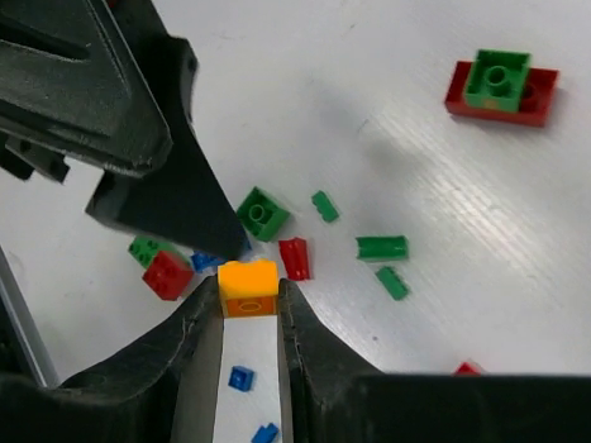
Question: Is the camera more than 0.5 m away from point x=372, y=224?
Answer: No

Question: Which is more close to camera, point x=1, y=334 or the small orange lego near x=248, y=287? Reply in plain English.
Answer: Out of point x=1, y=334 and the small orange lego near x=248, y=287, closest to the camera is the small orange lego near x=248, y=287.

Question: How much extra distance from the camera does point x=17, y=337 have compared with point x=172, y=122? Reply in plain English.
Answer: The depth of point x=17, y=337 exceeds that of point x=172, y=122 by 0.279 m.

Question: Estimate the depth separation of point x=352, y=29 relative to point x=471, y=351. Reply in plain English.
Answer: The additional distance from the camera to point x=352, y=29, beyond point x=471, y=351, is 0.084 m.

